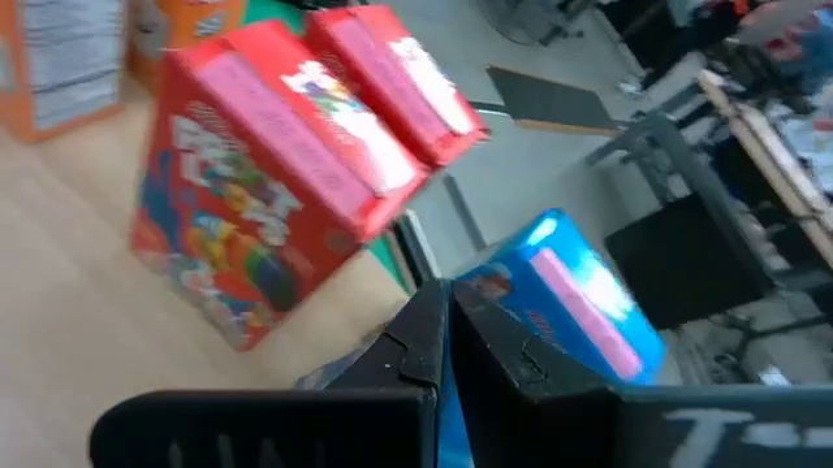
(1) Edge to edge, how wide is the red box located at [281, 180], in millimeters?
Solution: 69 mm
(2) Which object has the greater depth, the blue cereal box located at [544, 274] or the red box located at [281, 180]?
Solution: the blue cereal box
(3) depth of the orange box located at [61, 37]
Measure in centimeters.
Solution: 15.6 cm
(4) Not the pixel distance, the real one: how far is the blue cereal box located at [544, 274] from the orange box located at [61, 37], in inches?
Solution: 7.8 in
